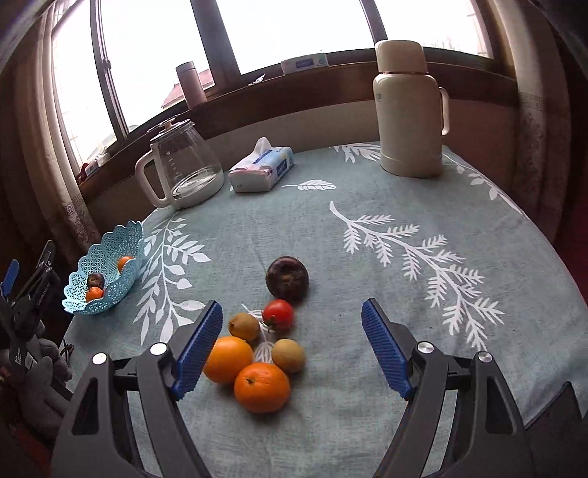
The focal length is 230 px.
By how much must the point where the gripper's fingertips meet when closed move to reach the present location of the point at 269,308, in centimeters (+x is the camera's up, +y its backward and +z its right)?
(-2.0, -5.9, -2.1)

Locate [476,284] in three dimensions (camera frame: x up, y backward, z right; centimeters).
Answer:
(-4.0, -16.2, 17.7)

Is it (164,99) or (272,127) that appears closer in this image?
(272,127)

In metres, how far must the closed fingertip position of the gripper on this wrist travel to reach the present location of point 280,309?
0.061

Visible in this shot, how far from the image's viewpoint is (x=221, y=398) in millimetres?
147

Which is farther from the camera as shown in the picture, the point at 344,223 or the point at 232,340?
the point at 344,223

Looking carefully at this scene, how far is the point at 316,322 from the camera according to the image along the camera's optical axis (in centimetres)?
18.9

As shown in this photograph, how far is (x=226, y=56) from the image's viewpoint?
553 mm

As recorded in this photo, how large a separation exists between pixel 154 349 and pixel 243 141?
651 mm

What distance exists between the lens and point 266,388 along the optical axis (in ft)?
0.412

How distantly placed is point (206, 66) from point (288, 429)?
936 mm

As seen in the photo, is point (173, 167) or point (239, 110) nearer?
point (173, 167)

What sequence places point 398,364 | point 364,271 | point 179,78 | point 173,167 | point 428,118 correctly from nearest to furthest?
point 398,364
point 364,271
point 428,118
point 173,167
point 179,78

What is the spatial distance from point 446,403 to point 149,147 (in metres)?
0.917

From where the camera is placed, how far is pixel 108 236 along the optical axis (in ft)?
1.159

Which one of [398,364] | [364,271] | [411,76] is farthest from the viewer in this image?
[411,76]

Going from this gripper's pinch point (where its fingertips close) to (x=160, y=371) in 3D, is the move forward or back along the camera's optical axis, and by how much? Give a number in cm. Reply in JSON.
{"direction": "back", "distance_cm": 7.2}

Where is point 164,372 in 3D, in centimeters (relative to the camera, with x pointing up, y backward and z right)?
(-4.5, -6.1, -4.5)

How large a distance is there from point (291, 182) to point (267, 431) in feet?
1.292

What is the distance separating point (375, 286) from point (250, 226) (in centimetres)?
20.5

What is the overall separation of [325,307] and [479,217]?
0.772 feet

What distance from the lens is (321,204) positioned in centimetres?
32.8

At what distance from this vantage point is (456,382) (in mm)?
54

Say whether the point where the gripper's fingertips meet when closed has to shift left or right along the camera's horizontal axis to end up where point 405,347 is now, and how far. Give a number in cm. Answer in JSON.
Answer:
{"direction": "right", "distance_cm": 4.3}

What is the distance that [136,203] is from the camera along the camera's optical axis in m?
0.757

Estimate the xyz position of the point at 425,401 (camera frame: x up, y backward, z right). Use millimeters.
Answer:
(-46, -45, 38)

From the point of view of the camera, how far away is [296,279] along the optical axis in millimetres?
211
